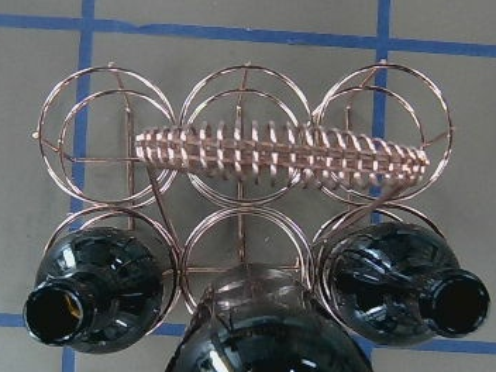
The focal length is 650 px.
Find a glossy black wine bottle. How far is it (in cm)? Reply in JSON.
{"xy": [400, 288], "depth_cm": 32.7}
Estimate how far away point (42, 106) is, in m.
0.516
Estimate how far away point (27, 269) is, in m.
0.517
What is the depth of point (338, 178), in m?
0.195
